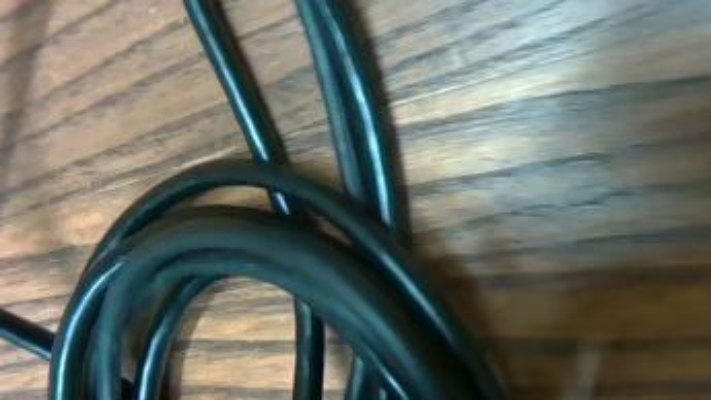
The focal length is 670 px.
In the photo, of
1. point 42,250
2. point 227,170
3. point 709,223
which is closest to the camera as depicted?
point 709,223

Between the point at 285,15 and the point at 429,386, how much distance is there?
0.206 feet

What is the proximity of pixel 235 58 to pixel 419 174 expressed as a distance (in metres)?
0.037

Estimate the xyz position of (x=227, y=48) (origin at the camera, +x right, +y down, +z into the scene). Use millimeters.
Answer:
(-21, -25, 116)

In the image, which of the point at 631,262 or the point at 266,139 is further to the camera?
the point at 266,139

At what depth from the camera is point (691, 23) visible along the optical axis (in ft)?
0.273

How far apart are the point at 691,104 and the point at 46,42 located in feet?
0.385

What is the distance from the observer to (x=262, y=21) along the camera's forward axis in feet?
0.374

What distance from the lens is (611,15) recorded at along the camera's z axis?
8.8cm

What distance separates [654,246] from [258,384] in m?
0.076

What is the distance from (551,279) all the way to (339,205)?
0.034 m

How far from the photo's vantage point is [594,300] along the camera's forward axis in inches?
3.73

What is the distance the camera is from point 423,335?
0.307 feet

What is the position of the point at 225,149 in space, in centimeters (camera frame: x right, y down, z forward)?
(-2.2, -0.9, 12.2)

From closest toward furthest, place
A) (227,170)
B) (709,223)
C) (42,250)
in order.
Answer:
(709,223) → (227,170) → (42,250)

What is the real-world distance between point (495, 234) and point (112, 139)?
0.252ft

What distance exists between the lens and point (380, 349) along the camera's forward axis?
0.094 m

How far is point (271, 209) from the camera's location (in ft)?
0.381

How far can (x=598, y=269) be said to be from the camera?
0.307 ft

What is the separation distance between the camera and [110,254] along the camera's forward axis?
0.117m

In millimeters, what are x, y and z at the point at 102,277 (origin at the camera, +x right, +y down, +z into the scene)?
(-42, 13, 118)

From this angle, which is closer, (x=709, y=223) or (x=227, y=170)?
(x=709, y=223)

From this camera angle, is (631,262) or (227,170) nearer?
(631,262)
